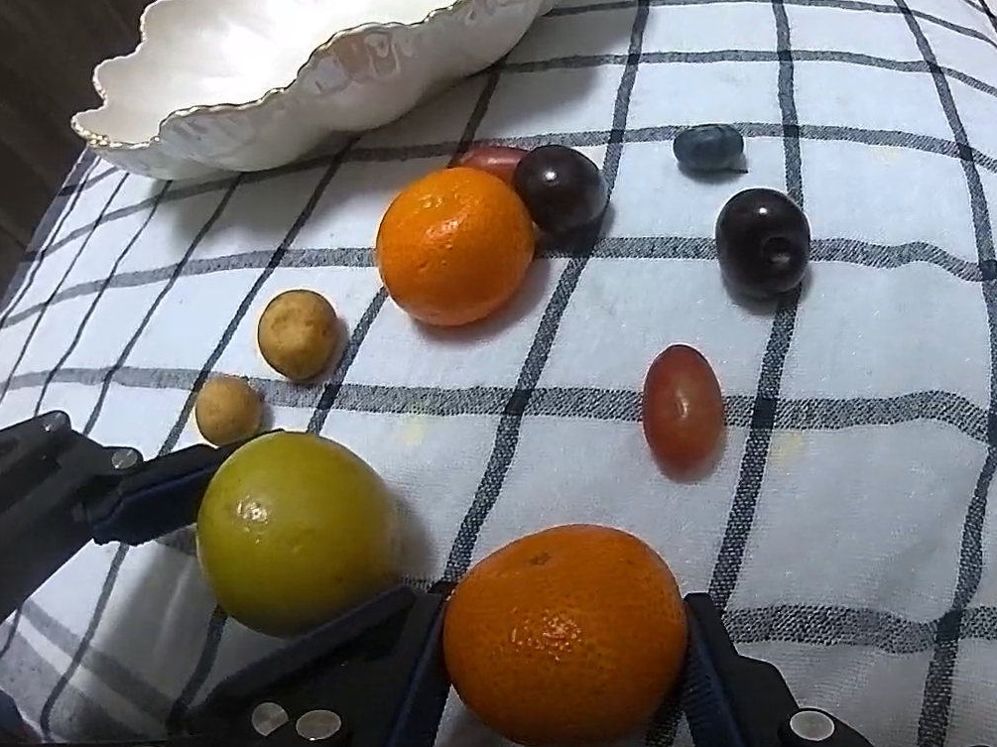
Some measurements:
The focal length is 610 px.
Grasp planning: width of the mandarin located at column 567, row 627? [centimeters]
Around 4cm
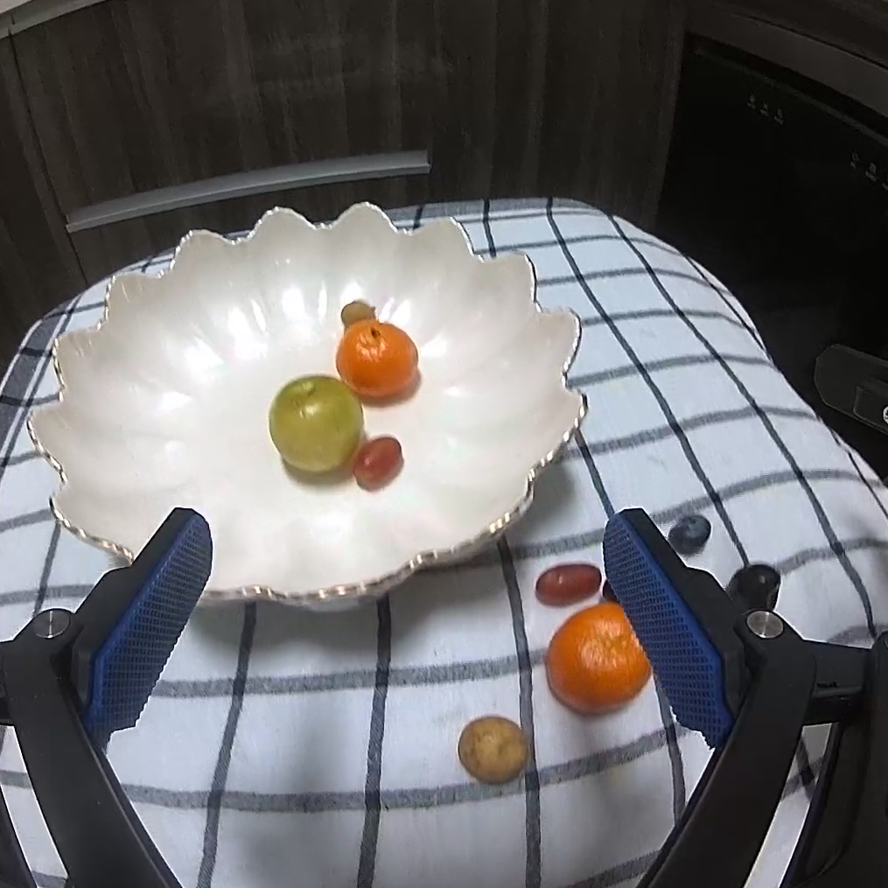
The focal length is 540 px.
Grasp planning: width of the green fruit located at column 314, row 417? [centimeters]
Around 4cm
